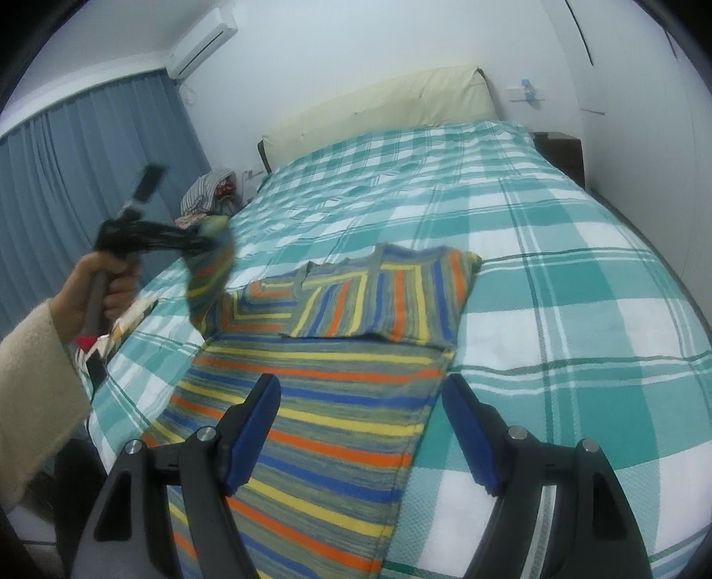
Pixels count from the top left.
The green-checked bedspread seen at x=579, y=276 vs point x=205, y=147, which is nearer the lens?
The green-checked bedspread seen at x=579, y=276.
Which sits closer to the camera, point x=347, y=76 or point x=268, y=246, in this frame?
Point x=268, y=246.
For the log: distance between point x=228, y=317 and the green-checked bedspread seen at x=579, y=276 (centimeters)? Roughly is fine. Write numbers in words.
Fifty-three centimetres.
depth of point x=369, y=168
Report lengths in centimeters. Roughly is fine. Write numbers in words.
One hundred twenty-seven centimetres.
Which is the more distant of point x=228, y=317 and point x=314, y=461?
Point x=228, y=317.
i need the depth for point x=337, y=538
Report lengths in centimeters. Roughly is fine. Write numbers in words.
Fourteen centimetres.
Please compute the straight-line distance between point x=268, y=246 and point x=369, y=168. Report lengths in centimeters. Roughly is fine. Write numbers in words.
Eighty centimetres.
